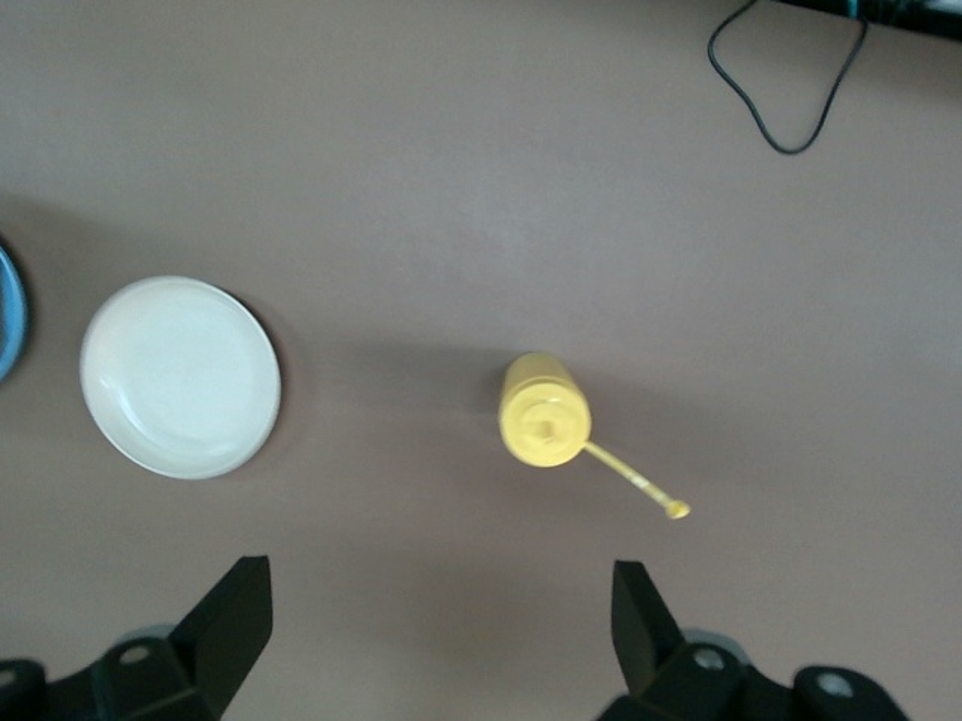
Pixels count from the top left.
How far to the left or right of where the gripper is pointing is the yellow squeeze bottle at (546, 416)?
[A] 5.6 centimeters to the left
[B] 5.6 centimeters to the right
[B]
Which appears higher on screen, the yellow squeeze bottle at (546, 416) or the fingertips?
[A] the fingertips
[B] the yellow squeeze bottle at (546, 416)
[B]
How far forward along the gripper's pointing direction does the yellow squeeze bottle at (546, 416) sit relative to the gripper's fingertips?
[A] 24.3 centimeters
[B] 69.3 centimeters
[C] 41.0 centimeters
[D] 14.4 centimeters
[A]
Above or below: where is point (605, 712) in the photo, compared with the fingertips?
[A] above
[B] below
[B]
